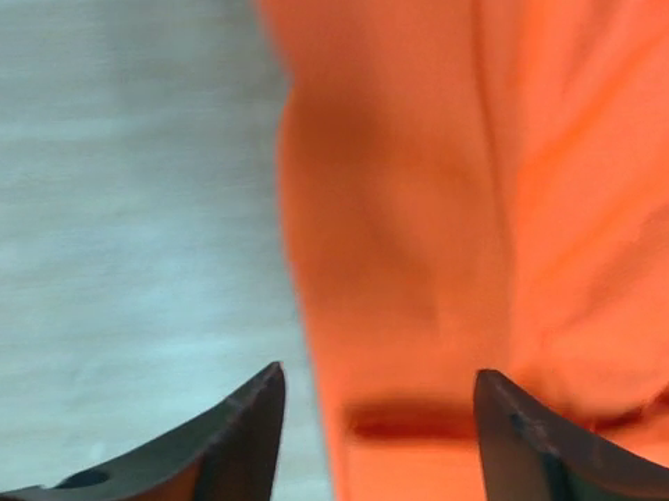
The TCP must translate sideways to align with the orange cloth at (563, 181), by 5.4 centimeters to the right.
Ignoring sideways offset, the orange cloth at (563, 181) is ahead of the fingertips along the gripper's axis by 5.3 centimeters.
